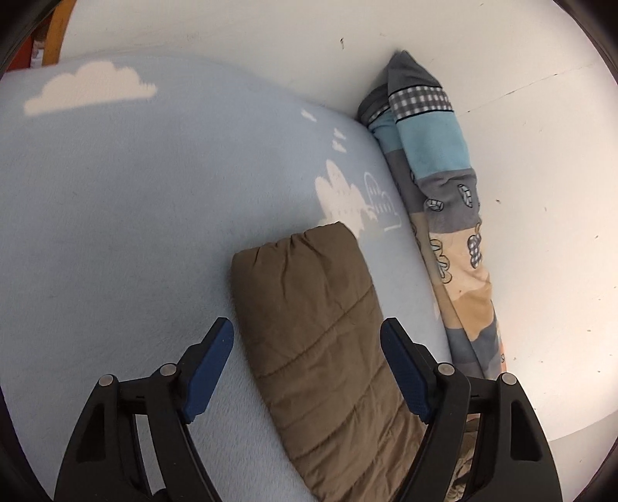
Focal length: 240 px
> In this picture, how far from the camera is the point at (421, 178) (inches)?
15.6 in
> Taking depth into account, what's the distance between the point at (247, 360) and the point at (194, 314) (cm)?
4.4 cm
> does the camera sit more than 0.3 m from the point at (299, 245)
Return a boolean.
False
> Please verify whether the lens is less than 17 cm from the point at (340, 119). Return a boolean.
False
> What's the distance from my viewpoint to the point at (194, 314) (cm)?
12.5 cm
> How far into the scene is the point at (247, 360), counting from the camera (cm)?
13.7 cm
